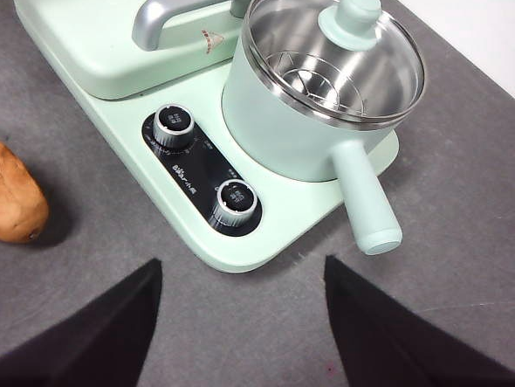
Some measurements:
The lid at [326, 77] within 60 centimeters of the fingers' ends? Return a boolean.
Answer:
True
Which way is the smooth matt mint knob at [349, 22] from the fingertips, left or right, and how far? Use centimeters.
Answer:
Around 7.8 centimeters to the right.
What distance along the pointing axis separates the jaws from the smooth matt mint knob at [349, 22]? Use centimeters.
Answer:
Close to 20.7 centimeters.
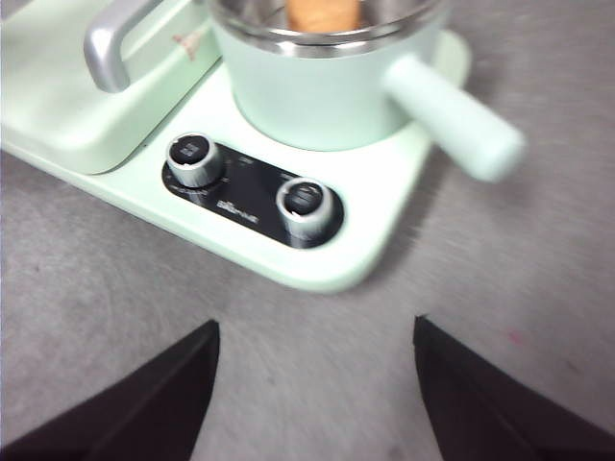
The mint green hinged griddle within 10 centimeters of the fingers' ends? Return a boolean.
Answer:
False
